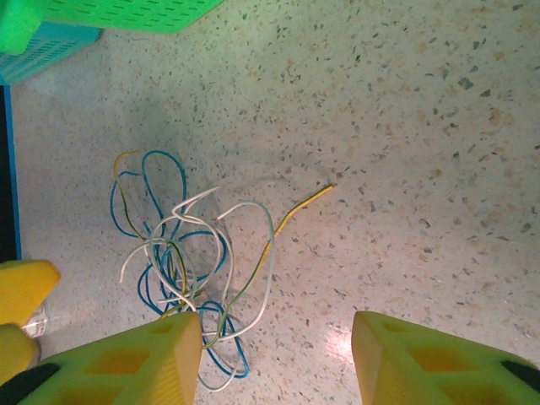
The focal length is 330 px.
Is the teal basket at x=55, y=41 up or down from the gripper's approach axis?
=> up
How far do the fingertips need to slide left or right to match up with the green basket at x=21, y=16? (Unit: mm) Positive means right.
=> -97
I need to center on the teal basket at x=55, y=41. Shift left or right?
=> left
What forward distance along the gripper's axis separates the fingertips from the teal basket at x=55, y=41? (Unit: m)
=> 0.237
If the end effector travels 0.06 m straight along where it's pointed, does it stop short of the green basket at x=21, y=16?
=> Yes
